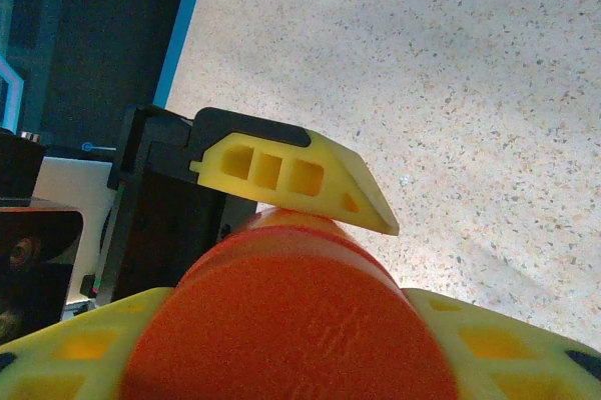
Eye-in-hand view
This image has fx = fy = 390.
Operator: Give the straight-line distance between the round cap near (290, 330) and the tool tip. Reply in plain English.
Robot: The gap between the jaw tips and the round cap near (290, 330) is about 38 millimeters.
